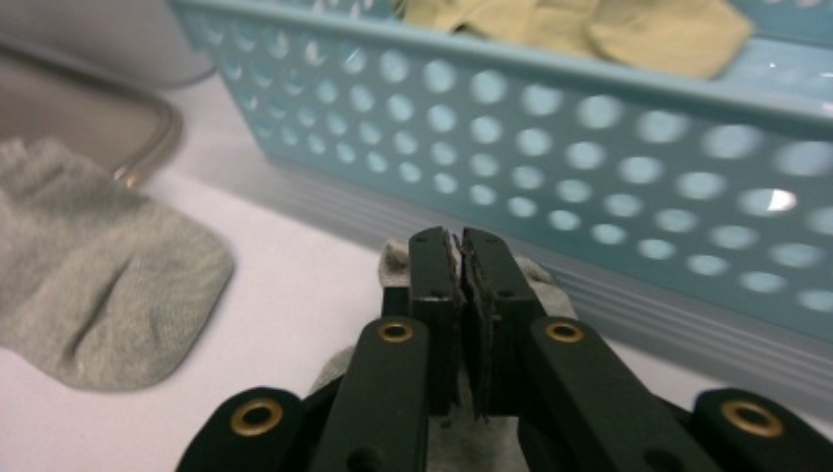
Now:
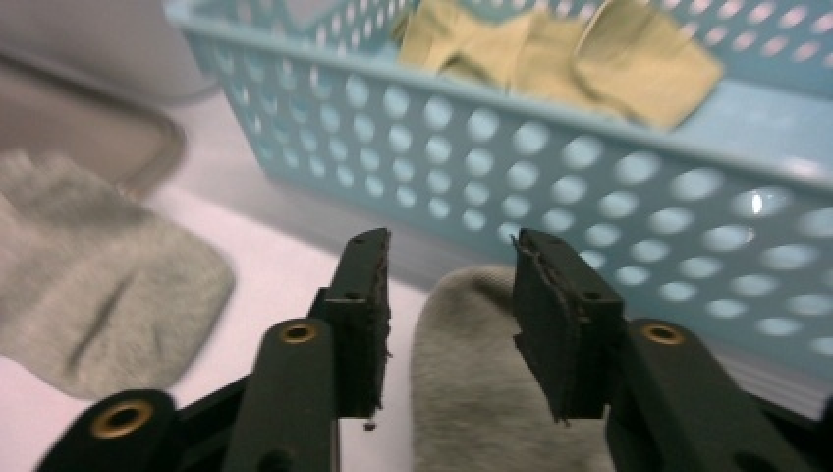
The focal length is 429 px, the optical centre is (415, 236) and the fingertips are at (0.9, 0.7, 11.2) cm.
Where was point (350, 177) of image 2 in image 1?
[351, 154]
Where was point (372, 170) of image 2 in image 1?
[373, 144]
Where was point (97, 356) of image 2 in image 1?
[94, 346]
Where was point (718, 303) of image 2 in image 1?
[753, 276]
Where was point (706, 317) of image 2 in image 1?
[735, 291]
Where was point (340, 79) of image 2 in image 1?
[334, 44]
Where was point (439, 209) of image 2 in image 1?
[445, 185]
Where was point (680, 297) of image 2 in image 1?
[709, 271]
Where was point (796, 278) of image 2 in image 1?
out of view
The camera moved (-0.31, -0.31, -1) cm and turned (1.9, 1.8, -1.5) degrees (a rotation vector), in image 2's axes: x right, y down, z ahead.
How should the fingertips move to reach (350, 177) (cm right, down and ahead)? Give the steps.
Same point in image 1: (351, 154)
Lens distortion: small
Without the rotation = (351, 154) rotated by (-1.9, -1.8, 1.5) degrees = (340, 166)
Disparity in y = 166 − 177 = -11 px
Pixels from centre = 166 − 236 = -70 px
Depth = (focal length × move down − pixels from centre × move ahead) ÷ disparity = (429 × (-0.31) − (-70) × (-1)) ÷ (-11) = (-132.99 − 70) ÷ (-11) = -202.99 ÷ (-11) = 18.5 cm
Right of the camera = (x − centre x) × depth ÷ focal length = (350 − 415) × 18.5 ÷ 429 = -2.8 cm
Down from the camera = (y − centre y) × depth ÷ focal length = (177 − 236) × 18.5 ÷ 429 = -2.5 cm
Offset = (right, down, depth) − fingertips = (-2.8, -2.5, 18.5) − (0.9, 0.7, 11.2) = (-3.7, -3.2, 7.3) cm
Would the fingertips close on that exact spot? no
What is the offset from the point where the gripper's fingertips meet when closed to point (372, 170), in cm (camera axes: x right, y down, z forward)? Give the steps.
Same point in image 1: (373, 144)
Lens distortion: small
Without the rotation = (373, 144) rotated by (-1.9, -1.8, 1.5) degrees = (362, 157)
Disparity in y = 157 − 170 = -13 px
Pixels from centre = 157 − 236 = -79 px
Depth = (focal length × move down − pixels from centre × move ahead) ÷ disparity = (429 × (-0.31) − (-79) × (-1)) ÷ (-13) = (-132.99 − 79) ÷ (-13) = -211.99 ÷ (-13) = 16.3 cm
Right of the camera = (x − centre x) × depth ÷ focal length = (372 − 415) × 16.3 ÷ 429 = -1.6 cm
Down from the camera = (y − centre y) × depth ÷ focal length = (170 − 236) × 16.3 ÷ 429 = -2.5 cm
Offset = (right, down, depth) − fingertips = (-1.6, -2.5, 16.3) − (0.9, 0.7, 11.2) = (-2.5, -3.2, 5.1) cm
Would the fingertips close on that exact spot? no
